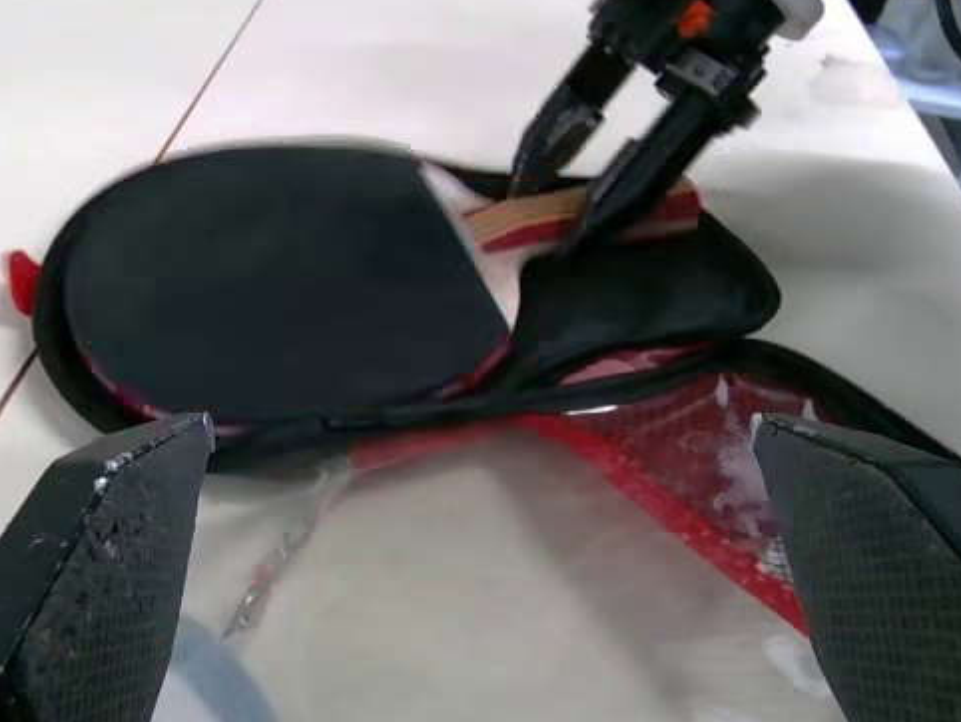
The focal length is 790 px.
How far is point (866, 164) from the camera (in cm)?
40.7
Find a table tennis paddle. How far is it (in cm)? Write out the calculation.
Pixel: (254, 284)
Endpoints: (36, 287), (517, 287)
Size in the image = 517 - 36 = 481 px
Physical size ≈ 17.8 cm
Distance = focal length × physical size / size in the image = 790 × 17.8 / 481 = 29.2 cm
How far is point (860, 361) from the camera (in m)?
0.304
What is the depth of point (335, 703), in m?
0.202
